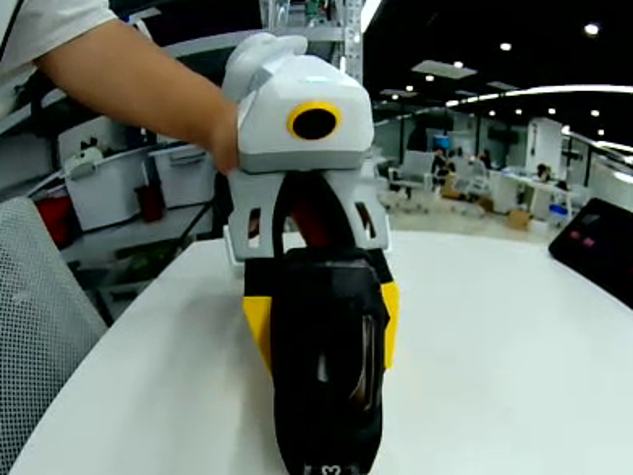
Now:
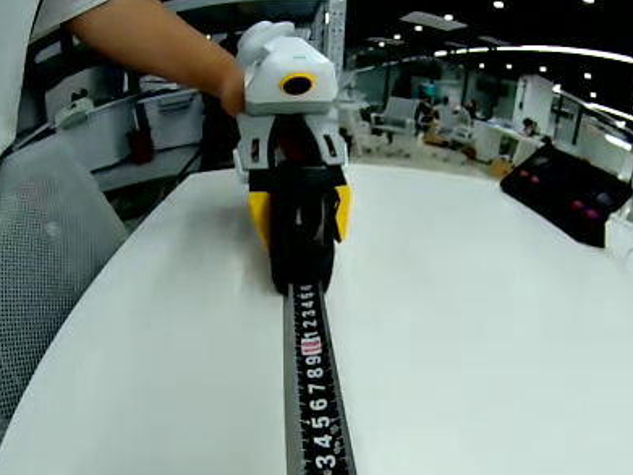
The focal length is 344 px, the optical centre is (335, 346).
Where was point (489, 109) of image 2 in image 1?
[502, 158]
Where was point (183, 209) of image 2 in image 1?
[175, 298]
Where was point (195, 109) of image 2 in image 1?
[207, 164]
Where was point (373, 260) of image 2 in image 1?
[424, 386]
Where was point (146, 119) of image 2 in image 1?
[156, 172]
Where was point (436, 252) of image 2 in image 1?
[503, 363]
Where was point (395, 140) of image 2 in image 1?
[414, 195]
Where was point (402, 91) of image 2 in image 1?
[417, 144]
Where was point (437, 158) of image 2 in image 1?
[456, 212]
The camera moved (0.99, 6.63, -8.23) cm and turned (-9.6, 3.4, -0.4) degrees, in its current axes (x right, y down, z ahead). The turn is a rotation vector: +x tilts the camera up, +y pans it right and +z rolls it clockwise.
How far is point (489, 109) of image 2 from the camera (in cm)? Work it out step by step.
Same point in image 1: (502, 158)
Lens distortion: too large to triangulate
Depth by eye ≈ 415.3 cm
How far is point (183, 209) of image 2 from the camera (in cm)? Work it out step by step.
Same point in image 1: (175, 298)
Lens distortion: too large to triangulate
Depth by eye ≈ 39.1 cm
